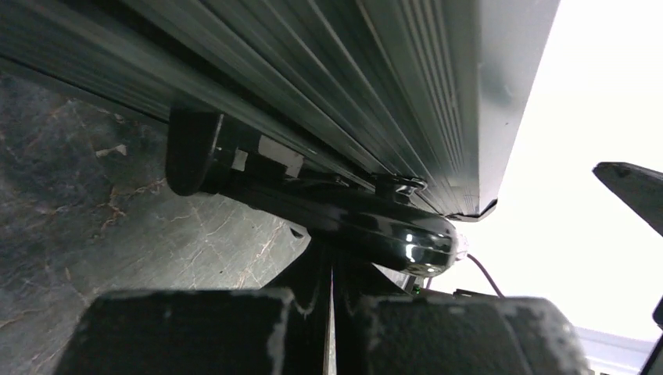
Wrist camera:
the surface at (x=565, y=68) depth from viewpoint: 58.4 centimeters
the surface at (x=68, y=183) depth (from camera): 9.1 centimeters
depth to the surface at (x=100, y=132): 9.7 centimeters
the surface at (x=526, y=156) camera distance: 65.4 centimeters
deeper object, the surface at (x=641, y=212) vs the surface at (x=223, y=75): the surface at (x=641, y=212)
